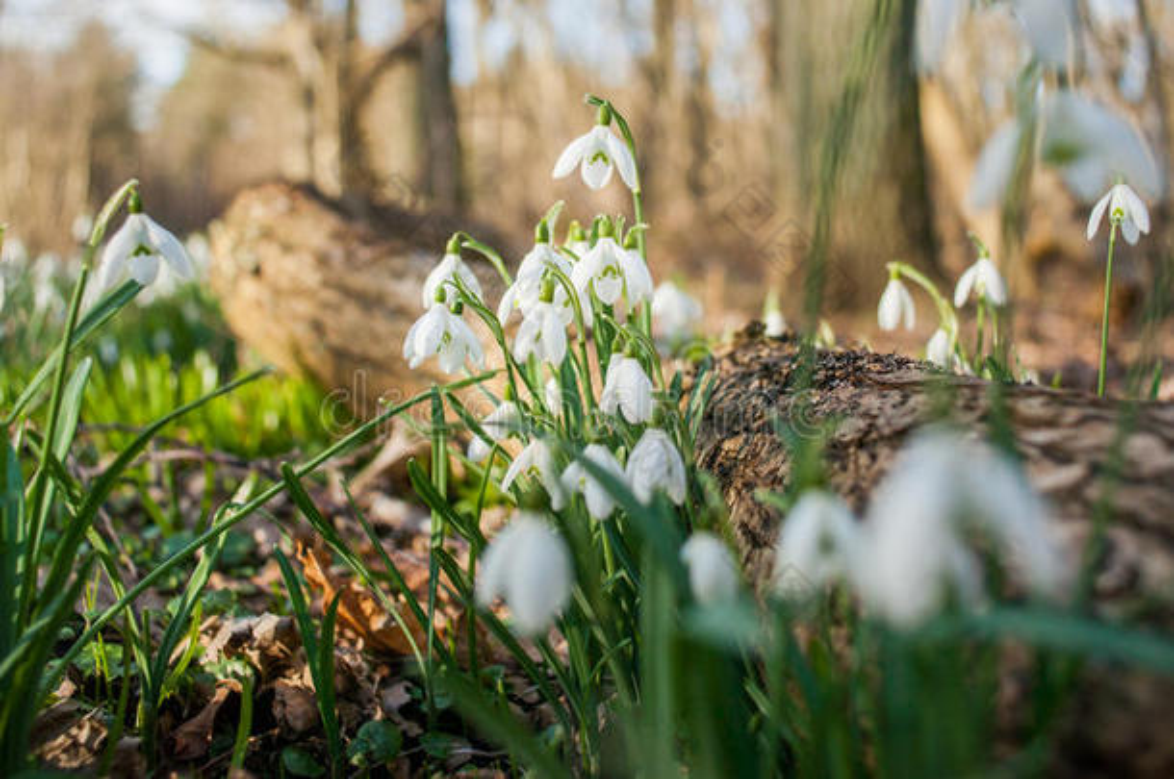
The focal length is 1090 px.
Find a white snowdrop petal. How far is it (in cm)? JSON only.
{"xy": [994, 168], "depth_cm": 19.6}
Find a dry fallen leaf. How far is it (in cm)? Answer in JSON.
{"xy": [370, 606], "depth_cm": 37.1}
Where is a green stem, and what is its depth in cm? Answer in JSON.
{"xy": [235, 522], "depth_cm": 27.9}
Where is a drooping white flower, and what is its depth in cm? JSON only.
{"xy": [944, 526], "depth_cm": 17.3}
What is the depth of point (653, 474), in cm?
24.6
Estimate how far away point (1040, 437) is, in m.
0.24
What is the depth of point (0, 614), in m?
0.25
